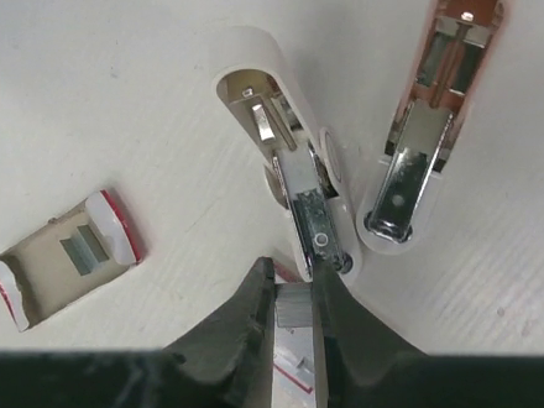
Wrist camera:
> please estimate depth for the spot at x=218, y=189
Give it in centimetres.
approx. 21.6 cm
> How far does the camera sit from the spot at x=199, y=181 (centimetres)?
approx. 21.8 cm
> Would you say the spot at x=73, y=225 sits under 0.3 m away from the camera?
yes
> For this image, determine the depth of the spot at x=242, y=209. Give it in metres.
approx. 0.213 m
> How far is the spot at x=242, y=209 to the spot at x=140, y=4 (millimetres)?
approx. 104 mm
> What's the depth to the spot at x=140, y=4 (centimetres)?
approx. 22.1 cm
